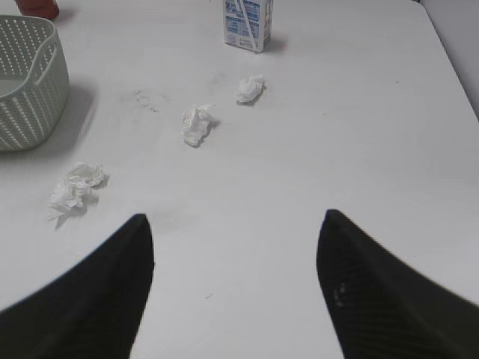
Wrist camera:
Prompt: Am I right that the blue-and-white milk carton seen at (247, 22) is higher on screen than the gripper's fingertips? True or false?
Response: true

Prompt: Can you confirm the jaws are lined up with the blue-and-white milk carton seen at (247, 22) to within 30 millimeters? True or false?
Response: false

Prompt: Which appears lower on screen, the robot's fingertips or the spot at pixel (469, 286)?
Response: the spot at pixel (469, 286)

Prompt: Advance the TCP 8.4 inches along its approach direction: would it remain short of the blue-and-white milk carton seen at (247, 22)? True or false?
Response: true

